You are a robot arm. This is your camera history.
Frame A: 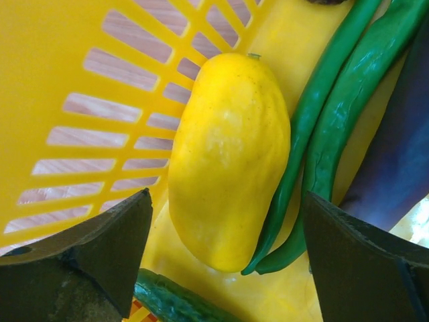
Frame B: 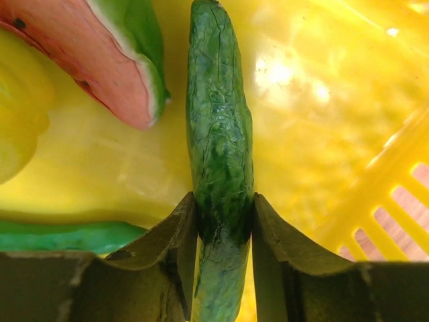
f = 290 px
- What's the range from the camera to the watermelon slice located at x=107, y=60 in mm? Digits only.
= 93
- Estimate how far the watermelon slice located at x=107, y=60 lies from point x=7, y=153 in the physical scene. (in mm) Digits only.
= 44
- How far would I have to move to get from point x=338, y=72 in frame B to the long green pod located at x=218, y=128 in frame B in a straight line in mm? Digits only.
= 62
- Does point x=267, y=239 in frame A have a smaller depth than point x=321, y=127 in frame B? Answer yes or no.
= no
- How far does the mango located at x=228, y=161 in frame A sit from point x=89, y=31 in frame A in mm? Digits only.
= 77
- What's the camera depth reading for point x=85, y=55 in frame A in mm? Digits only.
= 106
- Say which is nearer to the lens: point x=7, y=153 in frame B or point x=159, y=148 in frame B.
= point x=7, y=153 in frame B
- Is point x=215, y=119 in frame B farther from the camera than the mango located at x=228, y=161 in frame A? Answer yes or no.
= no
